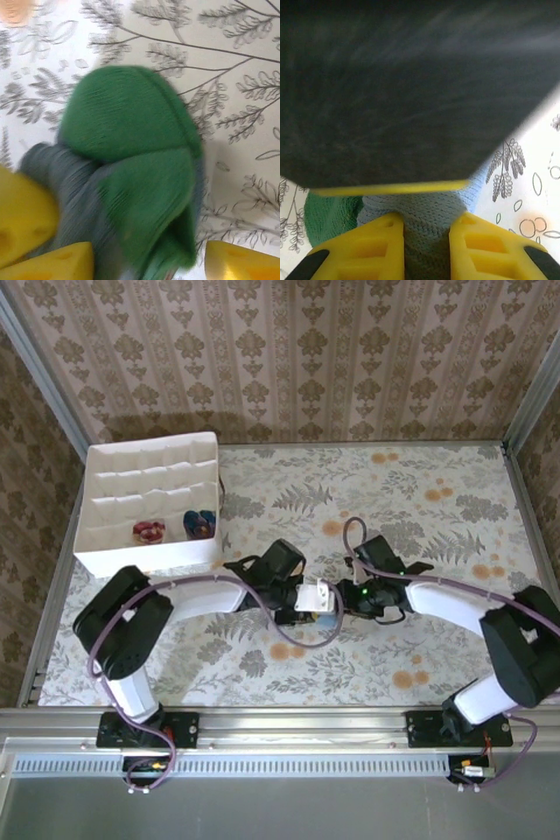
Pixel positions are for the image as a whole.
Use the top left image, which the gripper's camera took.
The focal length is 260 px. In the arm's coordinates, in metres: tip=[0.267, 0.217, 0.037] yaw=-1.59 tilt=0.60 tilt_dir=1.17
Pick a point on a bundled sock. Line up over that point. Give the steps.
Bundled sock: at (131, 150)
Where the gripper would land: (149, 253)
Offset right in the picture: about -0.019 m
Offset up in the picture: about 0.034 m
Picture right, in the arm's axes = (cos(yaw), sin(yaw)) = (cos(-1.59), sin(-1.59)) = (-0.019, -1.000)
Picture up, in the arm's axes = (-sin(yaw), cos(yaw)) = (1.000, -0.019)
Move = offset right * picture right + offset up * picture up = -0.019 * (-0.019, -1.000) + 0.034 * (1.000, -0.019) = (0.034, 0.018) m
Target = tip + move = (0.267, 0.217) + (0.034, 0.018) = (0.301, 0.235) m
Length of the move = sqrt(0.034^2 + 0.018^2) = 0.038 m
Lined up already (within 0.02 m)? 0.038 >= 0.02, so no
